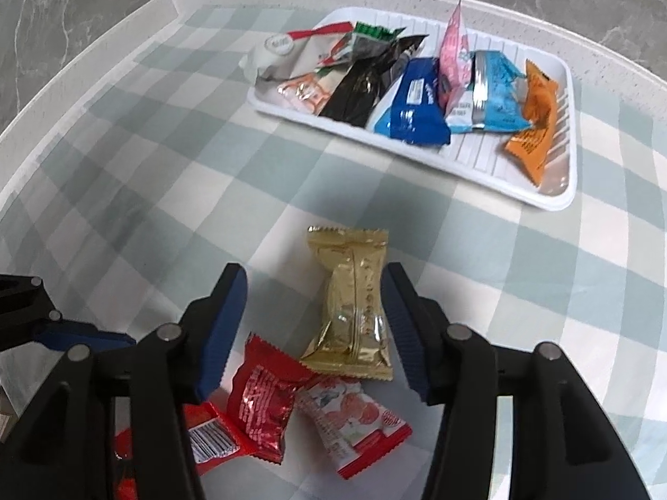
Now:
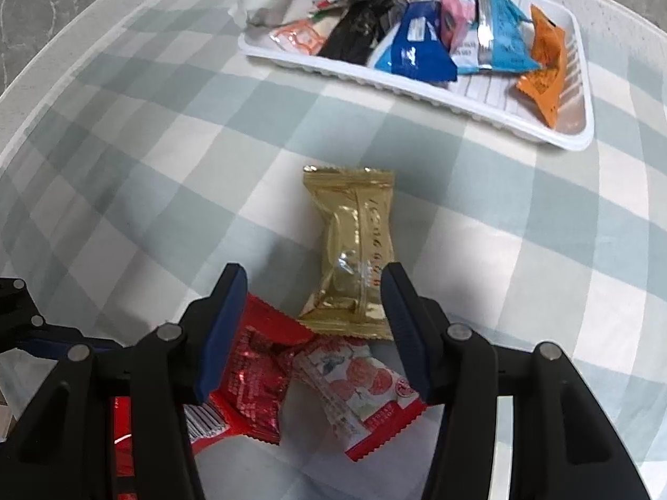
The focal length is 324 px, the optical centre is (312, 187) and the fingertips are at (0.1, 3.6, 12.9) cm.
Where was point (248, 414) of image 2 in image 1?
[255, 437]
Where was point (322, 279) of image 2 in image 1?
[321, 328]
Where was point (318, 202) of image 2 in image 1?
[320, 259]
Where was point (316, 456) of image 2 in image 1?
[312, 475]
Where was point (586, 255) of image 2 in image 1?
[561, 305]
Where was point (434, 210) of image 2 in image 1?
[422, 266]
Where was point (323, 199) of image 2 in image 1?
[324, 256]
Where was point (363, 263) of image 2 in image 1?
[357, 314]
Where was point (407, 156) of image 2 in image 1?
[401, 215]
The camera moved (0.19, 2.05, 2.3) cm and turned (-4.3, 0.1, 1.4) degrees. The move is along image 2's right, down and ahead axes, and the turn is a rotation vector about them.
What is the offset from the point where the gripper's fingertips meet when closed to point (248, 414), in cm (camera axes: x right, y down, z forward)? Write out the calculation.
Same point in image 1: (255, 437)
Lens distortion: large, but it mostly cancels out here
With the camera's turn undone = (255, 437) rotated by (4.3, -0.1, -1.4) degrees = (263, 402)
Shift in x = 263 - 248 = 15 px
Pixels from centre = 263 - 312 = -49 px
Depth = (focal length * move right - pixels from centre * move ahead) / shift = (324 * 0.19 - (-49) * 2.3) / 15 = (61.56 - (-112.7)) / 15 = 174.26 / 15 = 11.6 cm
Right of the camera: about -2.9 cm
Down from the camera: about 10.0 cm
From the fingertips = (right, down, depth) - fingertips = (-2.9, 10.0, 11.6) - (0.1, 3.6, 12.9) = (-3.0, 6.4, -1.3) cm
Is that point where the fingertips would close? no
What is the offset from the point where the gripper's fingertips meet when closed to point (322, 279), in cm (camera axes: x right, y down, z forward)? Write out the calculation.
Same point in image 1: (321, 328)
Lens distortion: too large to triangulate
Depth: about 14.7 cm
Right of the camera = (x - centre x) * depth / focal length = (322 - 312) * 14.7 / 324 = 0.5 cm
Down from the camera = (y - centre y) * depth / focal length = (279 - 187) * 14.7 / 324 = 4.2 cm
From the fingertips = (right, down, depth) - fingertips = (0.5, 4.2, 14.7) - (0.1, 3.6, 12.9) = (0.4, 0.6, 1.8) cm
Is that point where the fingertips would close? no
